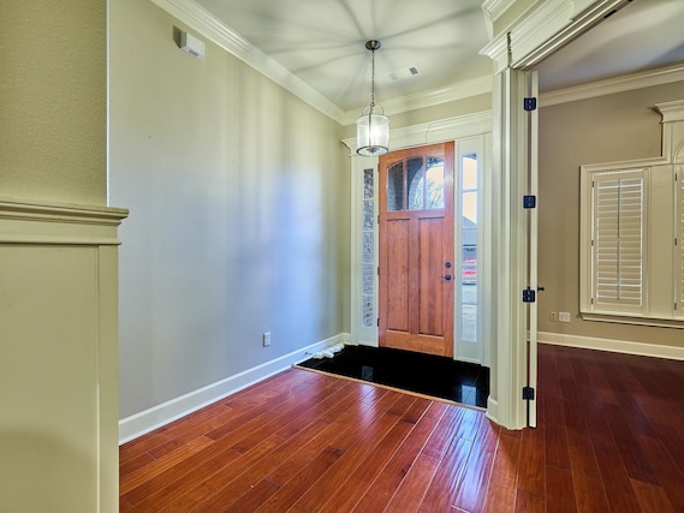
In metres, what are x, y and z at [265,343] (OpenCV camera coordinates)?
(-0.73, 0.81, 3.01)

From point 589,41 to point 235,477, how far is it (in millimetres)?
4363

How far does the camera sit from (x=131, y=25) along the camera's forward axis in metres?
1.98

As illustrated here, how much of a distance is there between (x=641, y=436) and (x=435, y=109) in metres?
3.34

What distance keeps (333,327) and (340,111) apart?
2744mm

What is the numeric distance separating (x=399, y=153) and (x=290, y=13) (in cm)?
195

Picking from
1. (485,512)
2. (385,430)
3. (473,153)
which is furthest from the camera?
(473,153)

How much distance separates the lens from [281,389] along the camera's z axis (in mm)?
2747

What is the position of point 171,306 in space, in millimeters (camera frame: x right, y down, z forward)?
(-1199, 353, 2229)

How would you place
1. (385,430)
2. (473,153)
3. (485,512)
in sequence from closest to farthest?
(485,512) < (385,430) < (473,153)

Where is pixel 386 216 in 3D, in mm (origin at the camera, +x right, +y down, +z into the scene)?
(547, -493, 3989)

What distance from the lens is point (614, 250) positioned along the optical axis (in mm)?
3670

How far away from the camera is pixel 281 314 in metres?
3.22

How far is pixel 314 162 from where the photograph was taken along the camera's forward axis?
12.0 feet

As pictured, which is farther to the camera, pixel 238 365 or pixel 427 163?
pixel 427 163

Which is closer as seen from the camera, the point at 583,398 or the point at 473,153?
the point at 583,398

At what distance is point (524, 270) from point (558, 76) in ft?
9.07

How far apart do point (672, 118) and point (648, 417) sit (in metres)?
3.10

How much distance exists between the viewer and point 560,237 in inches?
155

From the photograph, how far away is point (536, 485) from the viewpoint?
63.8 inches

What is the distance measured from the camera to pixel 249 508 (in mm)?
1467

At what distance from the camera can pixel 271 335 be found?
10.1 ft

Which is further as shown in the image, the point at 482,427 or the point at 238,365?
the point at 238,365
